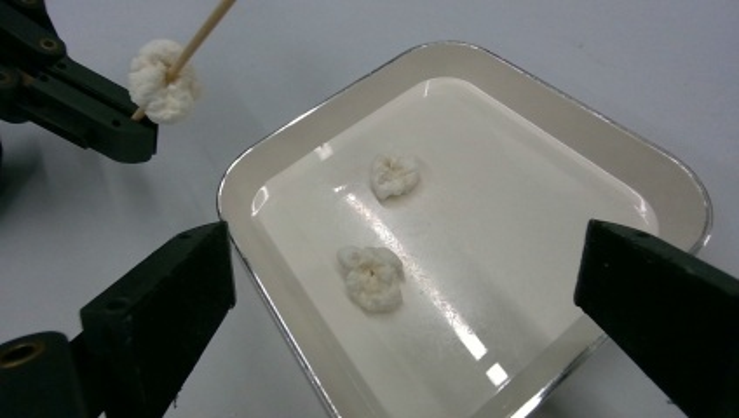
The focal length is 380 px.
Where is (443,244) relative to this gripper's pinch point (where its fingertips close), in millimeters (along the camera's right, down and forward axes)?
(21, 8, 41)

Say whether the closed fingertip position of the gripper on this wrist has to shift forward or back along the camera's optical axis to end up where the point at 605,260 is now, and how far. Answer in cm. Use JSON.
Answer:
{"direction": "back", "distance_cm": 3.1}

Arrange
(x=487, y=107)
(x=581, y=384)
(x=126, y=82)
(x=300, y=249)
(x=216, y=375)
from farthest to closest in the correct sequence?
(x=126, y=82)
(x=487, y=107)
(x=300, y=249)
(x=216, y=375)
(x=581, y=384)

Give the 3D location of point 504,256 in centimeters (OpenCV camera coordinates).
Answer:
(5.2, 1.9, 14.6)

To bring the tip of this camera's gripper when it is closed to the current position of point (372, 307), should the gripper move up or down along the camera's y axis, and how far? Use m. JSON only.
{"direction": "down", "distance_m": 0.030}

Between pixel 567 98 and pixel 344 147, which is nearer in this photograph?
pixel 567 98

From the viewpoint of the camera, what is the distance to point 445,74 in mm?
204

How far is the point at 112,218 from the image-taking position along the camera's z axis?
19.6 cm

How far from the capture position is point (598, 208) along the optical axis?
0.493 ft

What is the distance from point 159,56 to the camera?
121 millimetres

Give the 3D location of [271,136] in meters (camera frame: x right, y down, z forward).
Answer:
(-0.046, -0.034, 0.180)

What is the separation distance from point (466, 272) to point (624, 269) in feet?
0.235

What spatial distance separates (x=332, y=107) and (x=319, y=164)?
1.16 inches

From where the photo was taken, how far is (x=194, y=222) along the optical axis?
18.5cm

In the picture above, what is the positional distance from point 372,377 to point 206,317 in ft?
0.241

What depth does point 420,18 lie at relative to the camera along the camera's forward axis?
0.804 ft

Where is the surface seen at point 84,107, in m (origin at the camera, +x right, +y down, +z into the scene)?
(-0.103, -0.037, 0.137)

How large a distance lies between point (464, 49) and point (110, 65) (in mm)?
257

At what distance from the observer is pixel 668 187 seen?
13.9 cm

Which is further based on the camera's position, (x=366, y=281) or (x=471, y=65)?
(x=471, y=65)

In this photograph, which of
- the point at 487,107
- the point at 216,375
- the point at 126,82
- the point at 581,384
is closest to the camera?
the point at 581,384

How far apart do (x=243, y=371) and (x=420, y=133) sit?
0.131m

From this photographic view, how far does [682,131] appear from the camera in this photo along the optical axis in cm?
16.6

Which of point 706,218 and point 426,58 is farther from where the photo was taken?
point 426,58

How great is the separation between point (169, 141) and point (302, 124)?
91 mm

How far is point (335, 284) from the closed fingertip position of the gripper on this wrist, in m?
0.052

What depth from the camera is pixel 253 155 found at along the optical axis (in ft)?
0.588
